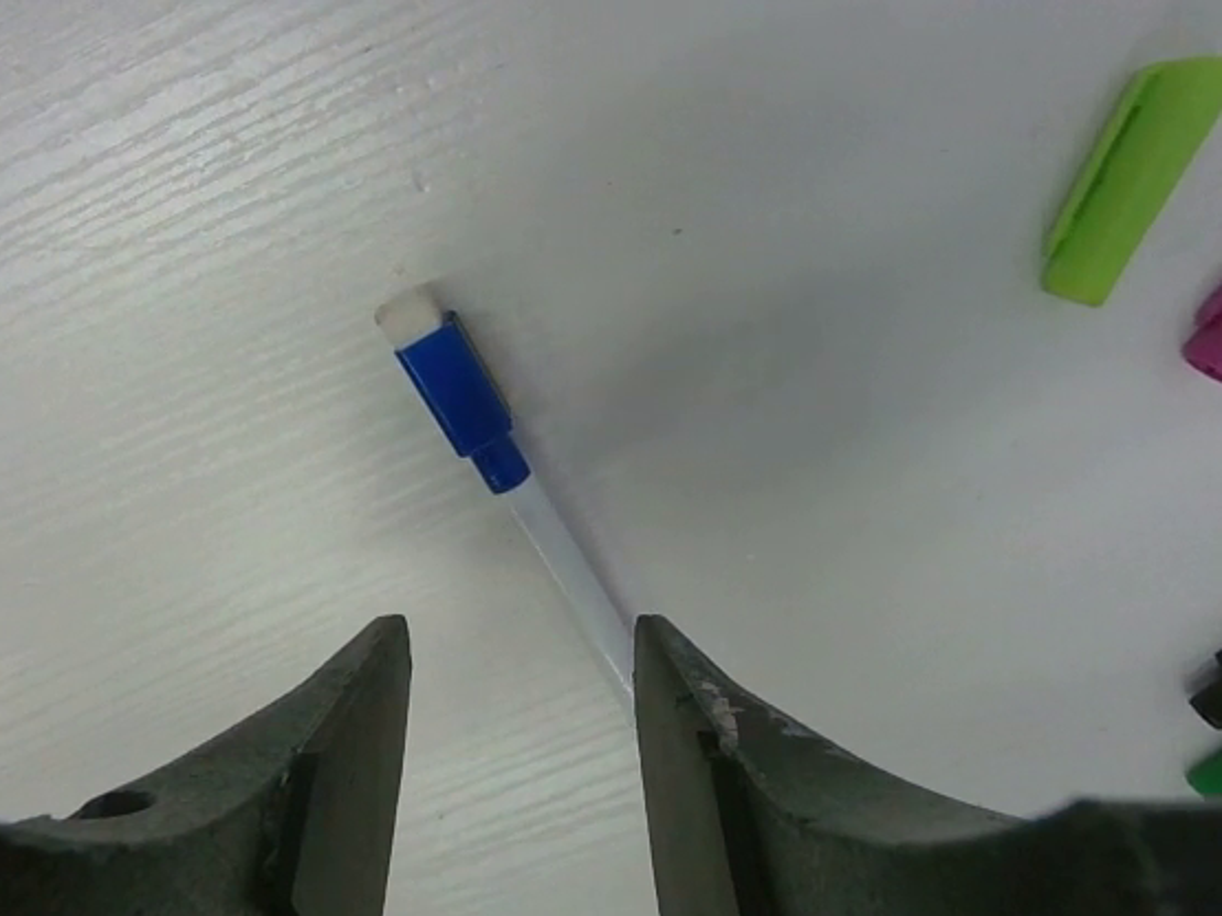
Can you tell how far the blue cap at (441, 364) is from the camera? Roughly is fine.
about 15cm

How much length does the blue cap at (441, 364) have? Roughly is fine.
about 3cm

